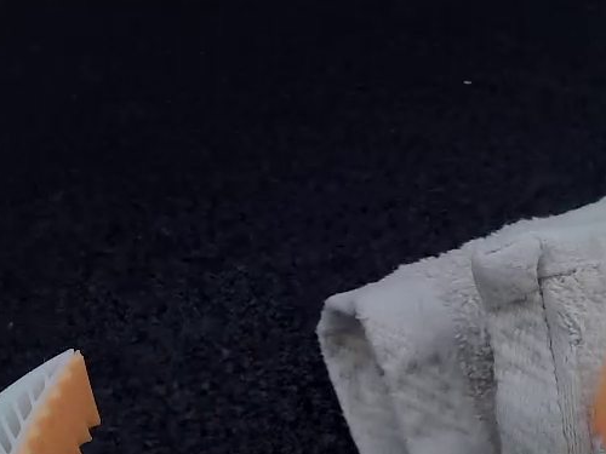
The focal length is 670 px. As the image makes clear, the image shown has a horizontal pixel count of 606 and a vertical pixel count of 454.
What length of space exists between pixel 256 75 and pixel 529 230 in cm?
12.2

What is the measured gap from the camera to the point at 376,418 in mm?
154

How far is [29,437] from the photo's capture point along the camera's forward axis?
83mm

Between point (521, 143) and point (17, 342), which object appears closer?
point (17, 342)

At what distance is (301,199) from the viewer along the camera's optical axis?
7.89 inches

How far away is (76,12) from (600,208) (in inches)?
9.02

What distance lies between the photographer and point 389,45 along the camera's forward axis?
0.781 ft

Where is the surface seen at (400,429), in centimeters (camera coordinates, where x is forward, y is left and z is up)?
(13.4, -2.0, -4.2)

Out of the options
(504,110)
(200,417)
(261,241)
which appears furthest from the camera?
(504,110)

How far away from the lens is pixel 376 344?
13.2 cm

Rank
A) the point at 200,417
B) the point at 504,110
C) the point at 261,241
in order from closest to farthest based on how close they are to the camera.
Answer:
the point at 200,417, the point at 261,241, the point at 504,110

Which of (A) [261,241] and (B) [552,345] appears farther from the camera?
(A) [261,241]

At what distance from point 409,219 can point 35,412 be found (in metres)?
0.131

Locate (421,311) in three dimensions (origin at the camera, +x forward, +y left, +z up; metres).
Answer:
(0.134, -0.024, -0.017)

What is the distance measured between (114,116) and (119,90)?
0.014m

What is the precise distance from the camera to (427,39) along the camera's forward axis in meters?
0.240

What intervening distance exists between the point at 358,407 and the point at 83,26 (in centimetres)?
20.0

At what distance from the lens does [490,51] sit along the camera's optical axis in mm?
235

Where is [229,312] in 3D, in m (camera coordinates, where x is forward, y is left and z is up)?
(0.180, 0.020, -0.023)

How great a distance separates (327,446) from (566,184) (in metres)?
0.111

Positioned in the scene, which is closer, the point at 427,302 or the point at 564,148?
the point at 427,302

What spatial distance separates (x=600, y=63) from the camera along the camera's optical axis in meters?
0.230

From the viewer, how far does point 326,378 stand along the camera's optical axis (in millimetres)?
168
